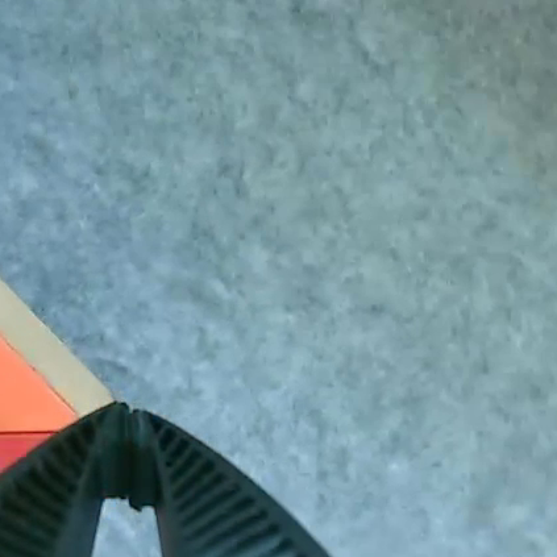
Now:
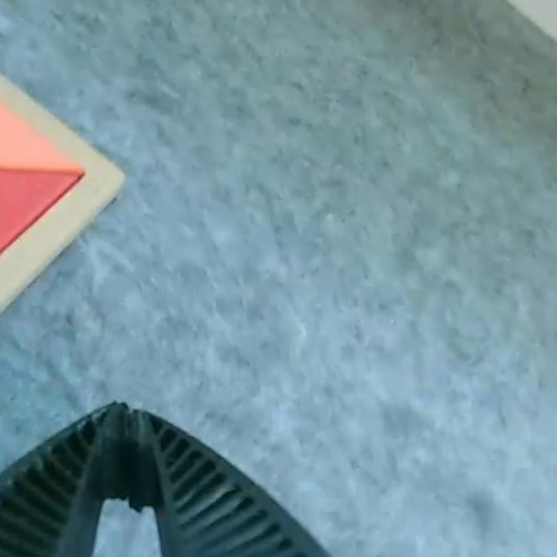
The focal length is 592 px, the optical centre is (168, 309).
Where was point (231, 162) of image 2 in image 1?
[283, 378]
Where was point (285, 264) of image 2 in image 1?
[325, 525]
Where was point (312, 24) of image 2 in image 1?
[435, 154]
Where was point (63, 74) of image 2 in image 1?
[92, 258]
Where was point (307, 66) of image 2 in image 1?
[414, 222]
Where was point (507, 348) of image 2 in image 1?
out of view
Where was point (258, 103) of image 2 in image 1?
[337, 285]
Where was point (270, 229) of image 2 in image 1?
[316, 475]
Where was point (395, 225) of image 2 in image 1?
[482, 462]
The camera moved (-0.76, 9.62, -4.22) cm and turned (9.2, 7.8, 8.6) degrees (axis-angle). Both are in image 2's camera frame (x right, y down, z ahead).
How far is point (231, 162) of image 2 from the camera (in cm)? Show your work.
Same point in image 1: (283, 378)
Lens distortion: small
Without the rotation = (283, 378) rotated by (-9.2, -7.8, -8.6) degrees = (220, 462)
Shift in y = 462 - 162 = 300 px
Pixels from centre = 462 - 309 = 153 px
Depth = (focal length * move down - pixels from centre * move ahead) / shift = (592 * 9.62 - 153 * (-4.22)) / 300 = (5695.04 - (-645.66)) / 300 = 6340.7 / 300 = 21.1 cm
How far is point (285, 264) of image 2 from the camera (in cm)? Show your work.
Same point in image 1: (325, 525)
Lens distortion: small
Without the rotation = (325, 525) rotated by (-9.2, -7.8, -8.6) degrees = (288, 609)
Shift in y = 609 - 264 = 345 px
Pixels from centre = 609 - 309 = 300 px
Depth = (focal length * move down - pixels from centre * move ahead) / shift = (592 * 9.62 - 300 * (-4.22)) / 345 = (5695.04 - (-1266)) / 345 = 6961.04 / 345 = 20.2 cm
